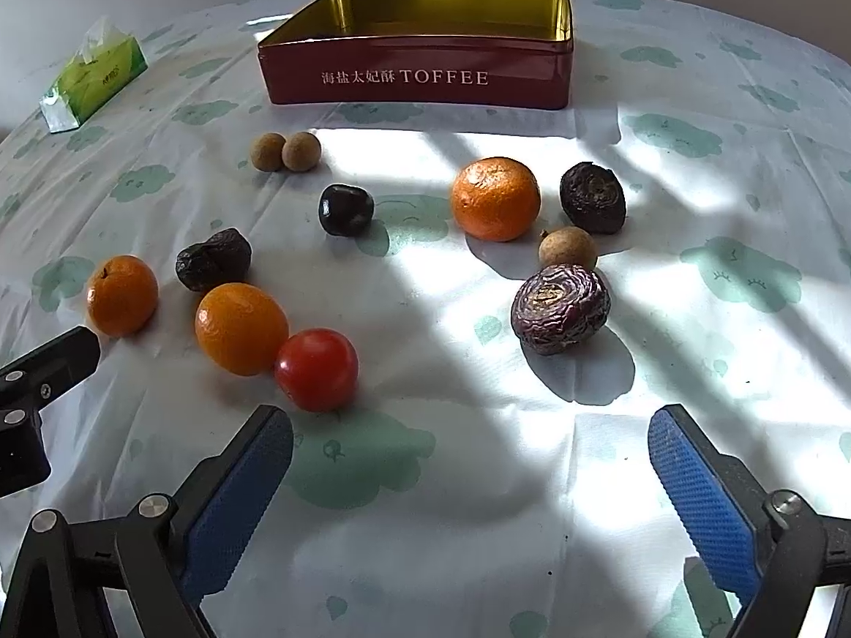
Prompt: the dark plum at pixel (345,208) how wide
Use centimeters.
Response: My estimate is 2.7 centimeters.

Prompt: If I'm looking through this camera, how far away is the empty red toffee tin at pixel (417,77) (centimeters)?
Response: That's 28.5 centimeters.

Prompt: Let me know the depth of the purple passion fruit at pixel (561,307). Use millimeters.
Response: Maybe 159 millimeters.

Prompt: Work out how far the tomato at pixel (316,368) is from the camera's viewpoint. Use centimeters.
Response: It's 14.7 centimeters away.

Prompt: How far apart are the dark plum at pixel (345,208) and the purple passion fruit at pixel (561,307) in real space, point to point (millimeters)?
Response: 112 millimeters or so.

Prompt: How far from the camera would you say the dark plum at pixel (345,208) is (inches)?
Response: Roughly 8.1 inches.

